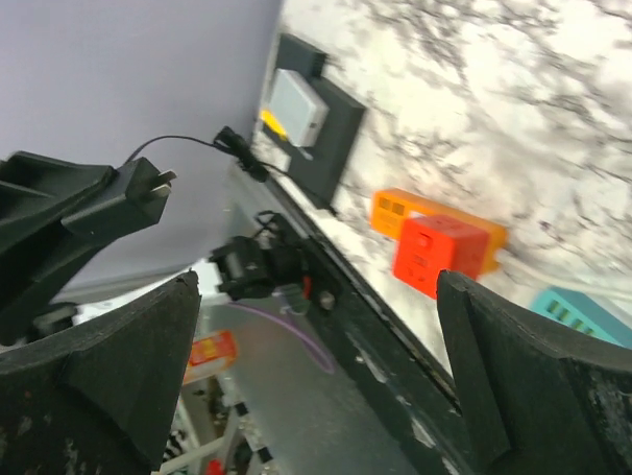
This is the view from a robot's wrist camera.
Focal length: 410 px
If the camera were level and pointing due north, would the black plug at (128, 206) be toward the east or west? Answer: West
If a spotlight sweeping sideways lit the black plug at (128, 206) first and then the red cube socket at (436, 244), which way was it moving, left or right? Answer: Right
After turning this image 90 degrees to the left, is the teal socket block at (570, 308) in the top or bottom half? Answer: Top
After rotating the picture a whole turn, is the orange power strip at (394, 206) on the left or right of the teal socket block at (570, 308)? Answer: Left
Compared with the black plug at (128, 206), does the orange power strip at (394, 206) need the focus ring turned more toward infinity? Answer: Yes
